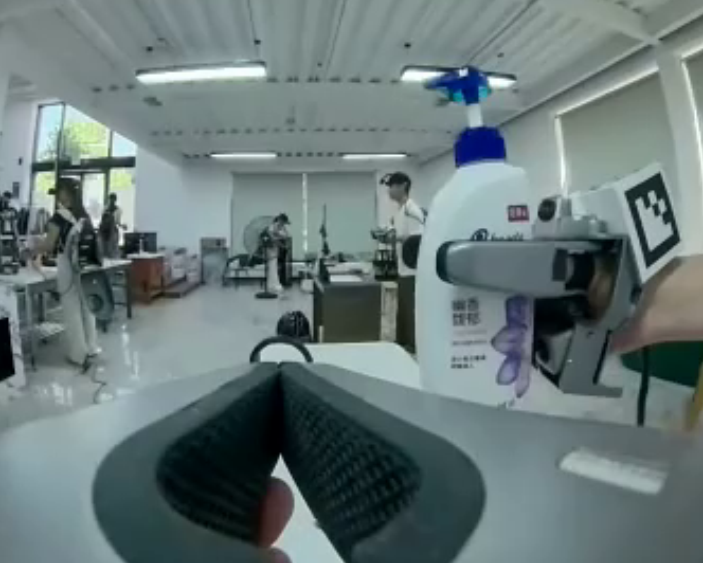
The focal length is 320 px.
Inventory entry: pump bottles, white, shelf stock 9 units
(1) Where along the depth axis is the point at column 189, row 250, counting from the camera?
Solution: 4.34 m
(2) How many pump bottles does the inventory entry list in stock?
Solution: 9 units
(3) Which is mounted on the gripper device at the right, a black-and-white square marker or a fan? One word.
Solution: marker
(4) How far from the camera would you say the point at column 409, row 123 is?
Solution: 4.48 m
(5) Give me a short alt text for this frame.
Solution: Gripper holding a white pump bottle in a workshop
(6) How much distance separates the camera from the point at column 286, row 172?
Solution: 4.42 m
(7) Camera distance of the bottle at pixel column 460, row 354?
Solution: 0.21 m
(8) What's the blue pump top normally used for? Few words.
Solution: dispensing liquid by pressing
